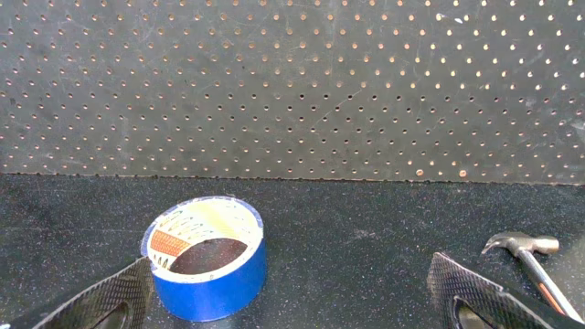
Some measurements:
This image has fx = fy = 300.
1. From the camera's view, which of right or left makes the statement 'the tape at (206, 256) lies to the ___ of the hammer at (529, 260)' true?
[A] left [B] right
A
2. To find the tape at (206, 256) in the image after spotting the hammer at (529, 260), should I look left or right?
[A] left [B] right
A
